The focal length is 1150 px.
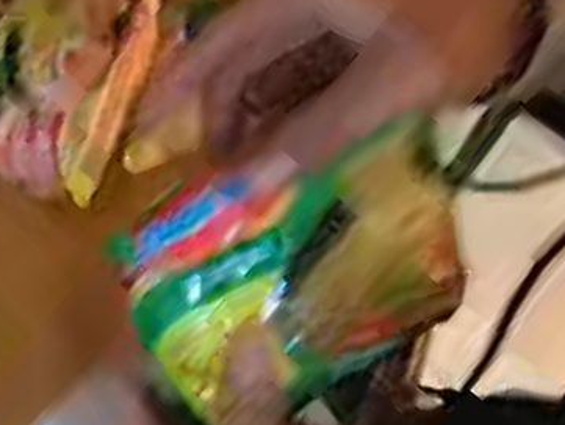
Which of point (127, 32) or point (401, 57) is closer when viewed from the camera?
point (401, 57)

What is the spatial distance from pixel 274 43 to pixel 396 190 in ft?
0.226

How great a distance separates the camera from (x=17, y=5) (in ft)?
2.083

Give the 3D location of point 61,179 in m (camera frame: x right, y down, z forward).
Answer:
(-0.120, -0.018, 0.616)

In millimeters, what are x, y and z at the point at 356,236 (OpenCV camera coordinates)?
(26, 8, 415)

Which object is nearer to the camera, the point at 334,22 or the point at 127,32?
the point at 334,22

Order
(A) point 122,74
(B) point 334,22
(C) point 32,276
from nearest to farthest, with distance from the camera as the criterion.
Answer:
(B) point 334,22 < (A) point 122,74 < (C) point 32,276

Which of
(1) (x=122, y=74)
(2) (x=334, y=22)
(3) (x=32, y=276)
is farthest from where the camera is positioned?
(3) (x=32, y=276)

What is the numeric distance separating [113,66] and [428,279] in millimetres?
259

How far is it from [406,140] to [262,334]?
0.087m

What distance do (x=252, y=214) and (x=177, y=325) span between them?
0.156ft

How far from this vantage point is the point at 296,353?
408mm

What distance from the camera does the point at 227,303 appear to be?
40.3 cm

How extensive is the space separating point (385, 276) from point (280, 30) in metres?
0.097

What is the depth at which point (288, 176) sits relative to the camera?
40.5cm

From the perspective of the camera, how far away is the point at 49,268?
0.726m

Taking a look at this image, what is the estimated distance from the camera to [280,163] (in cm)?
40.3

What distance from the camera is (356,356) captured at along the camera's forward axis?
1.374 ft

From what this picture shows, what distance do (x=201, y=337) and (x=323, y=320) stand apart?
4.5cm

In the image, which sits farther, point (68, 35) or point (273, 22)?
point (68, 35)

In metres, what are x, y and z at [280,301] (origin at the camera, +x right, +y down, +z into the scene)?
(-0.001, 0.032, 0.407)

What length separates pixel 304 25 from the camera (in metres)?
0.399

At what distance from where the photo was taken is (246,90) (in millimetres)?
417
